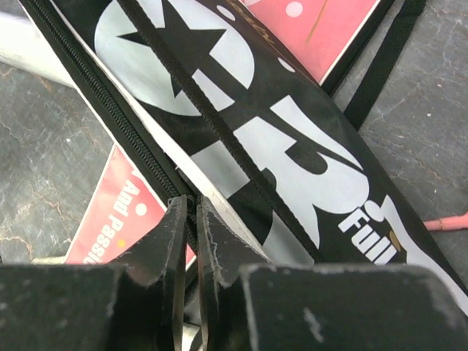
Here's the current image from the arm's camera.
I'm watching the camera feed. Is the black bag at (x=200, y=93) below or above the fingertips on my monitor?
above
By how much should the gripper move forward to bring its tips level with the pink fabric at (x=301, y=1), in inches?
9.8
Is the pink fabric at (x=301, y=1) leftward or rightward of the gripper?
right
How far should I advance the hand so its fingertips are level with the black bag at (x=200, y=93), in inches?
2.3
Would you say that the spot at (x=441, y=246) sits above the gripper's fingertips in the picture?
no
